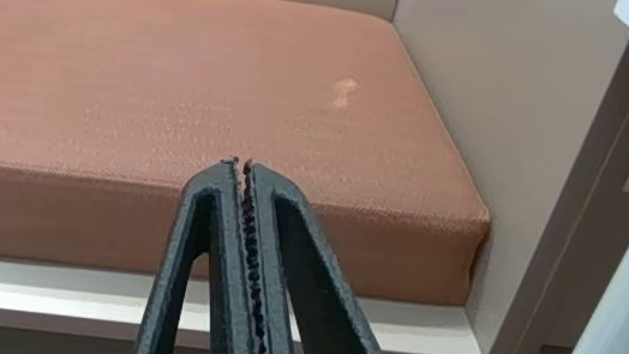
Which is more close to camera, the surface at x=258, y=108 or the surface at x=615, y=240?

The surface at x=615, y=240 is nearer the lens.

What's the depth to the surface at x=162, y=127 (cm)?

I'd estimate 59.8 cm.

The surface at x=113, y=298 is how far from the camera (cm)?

I'd estimate 55.2 cm.

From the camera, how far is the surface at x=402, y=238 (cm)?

It's 58.9 cm away.

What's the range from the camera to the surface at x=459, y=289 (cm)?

62.0 cm or so.

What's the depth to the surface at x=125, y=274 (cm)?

About 57.3 cm.

